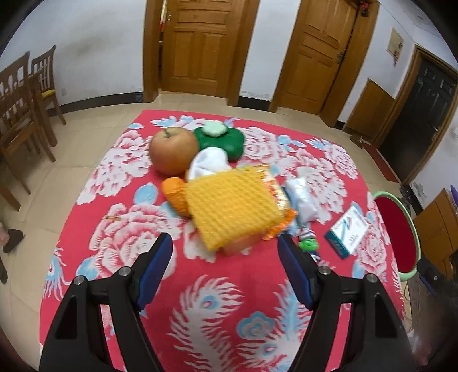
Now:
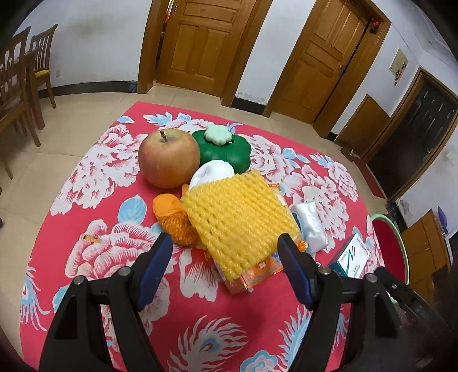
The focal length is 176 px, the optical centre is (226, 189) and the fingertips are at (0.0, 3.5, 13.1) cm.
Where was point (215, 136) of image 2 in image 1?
[211, 130]
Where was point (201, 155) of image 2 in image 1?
[200, 146]
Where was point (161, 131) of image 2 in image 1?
[164, 129]
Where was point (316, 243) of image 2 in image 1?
[306, 211]
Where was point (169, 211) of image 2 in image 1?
[175, 189]
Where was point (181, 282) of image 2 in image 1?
[184, 246]
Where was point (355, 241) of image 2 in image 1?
[350, 212]
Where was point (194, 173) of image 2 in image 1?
[193, 159]
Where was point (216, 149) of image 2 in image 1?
[213, 140]
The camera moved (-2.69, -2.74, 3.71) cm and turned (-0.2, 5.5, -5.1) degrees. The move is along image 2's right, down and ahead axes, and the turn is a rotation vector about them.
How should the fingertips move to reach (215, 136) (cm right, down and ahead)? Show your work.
Match in image 1: (211, 130)
Lens distortion: small
Corrected for the turn = (211, 130) rotated by (0.2, -5.5, 5.1) degrees = (199, 127)
Disparity in x = 199 - 215 = -16 px
Pixels from centre = 199 - 226 = -27 px
Depth = (focal length * move right - pixels from centre * move ahead) / disparity = (176 * (-2.69) - (-27) * 3.71) / (-16) = (-473.44 - (-100.17)) / (-16) = -373.27 / (-16) = 23.3 cm
Right of the camera: about -1.6 cm
Down from the camera: about -7.2 cm
Offset = (right, down, depth) - fingertips = (-1.6, -7.2, 23.3) - (0.0, 3.5, 13.1) = (-1.6, -10.7, 10.2) cm
Between the fingers? no
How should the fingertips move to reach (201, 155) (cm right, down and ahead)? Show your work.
Match in image 1: (200, 146)
Lens distortion: small
Corrected for the turn = (200, 146) rotated by (0.2, -5.5, 5.1) degrees = (186, 142)
Disparity in x = 186 - 201 = -15 px
Pixels from centre = 186 - 226 = -40 px
Depth = (focal length * move right - pixels from centre * move ahead) / disparity = (176 * (-2.69) - (-40) * 3.71) / (-15) = (-473.44 - (-148.4)) / (-15) = -325.04 / (-15) = 21.7 cm
Right of the camera: about -3.2 cm
Down from the camera: about -4.3 cm
Offset = (right, down, depth) - fingertips = (-3.2, -4.3, 21.7) - (0.0, 3.5, 13.1) = (-3.2, -7.8, 8.6) cm
Between the fingers? no
